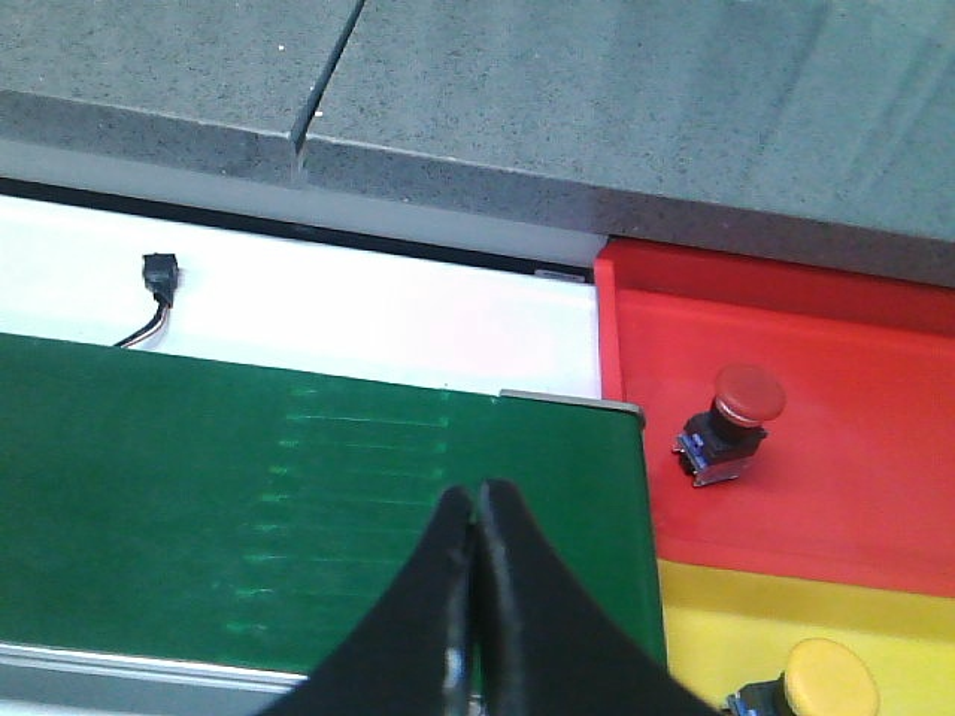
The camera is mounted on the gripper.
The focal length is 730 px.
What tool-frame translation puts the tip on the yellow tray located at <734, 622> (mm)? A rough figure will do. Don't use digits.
right by one hundred thirty-three millimetres, down by two hundred five millimetres, forward by two hundred sixteen millimetres
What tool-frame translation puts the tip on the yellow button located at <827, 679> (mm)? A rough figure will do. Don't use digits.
right by one hundred forty millimetres, down by one hundred sixty-four millimetres, forward by one hundred thirty-seven millimetres
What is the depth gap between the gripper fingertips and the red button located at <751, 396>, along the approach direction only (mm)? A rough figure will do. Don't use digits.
two hundred sixty-six millimetres
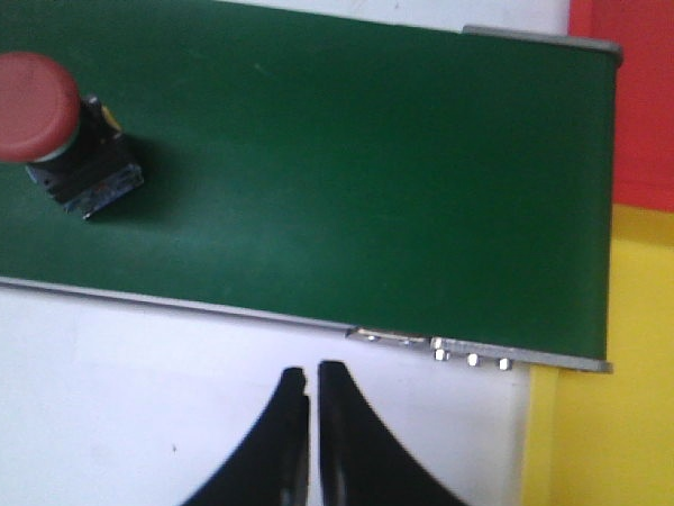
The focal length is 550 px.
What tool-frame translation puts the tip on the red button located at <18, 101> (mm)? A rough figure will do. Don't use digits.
left by ninety-eight millimetres, up by fifty-four millimetres, forward by eighty-eight millimetres
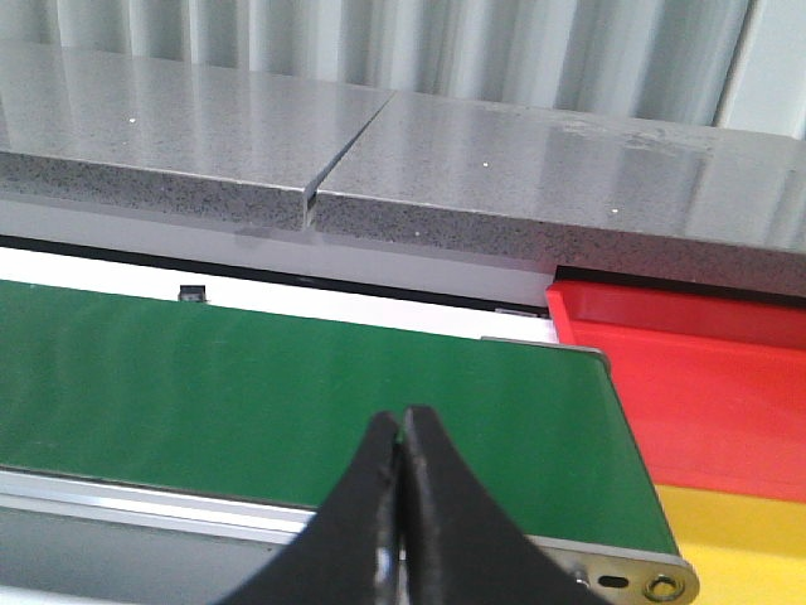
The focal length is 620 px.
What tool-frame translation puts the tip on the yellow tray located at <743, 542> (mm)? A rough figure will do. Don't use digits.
right by one hundred eighty-one millimetres, down by one hundred seventy-five millimetres, forward by one hundred seventy millimetres
